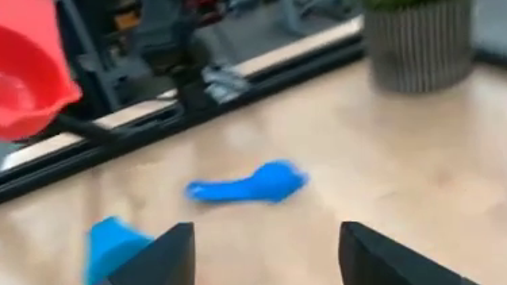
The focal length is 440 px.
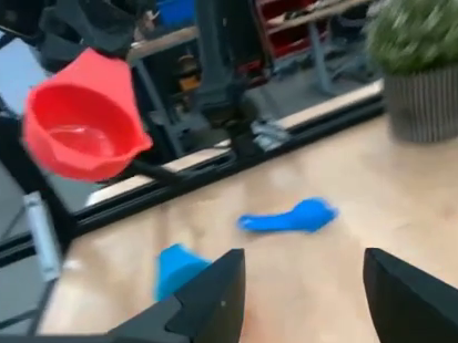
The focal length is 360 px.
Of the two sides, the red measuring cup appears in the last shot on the left.
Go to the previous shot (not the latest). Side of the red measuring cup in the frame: left.
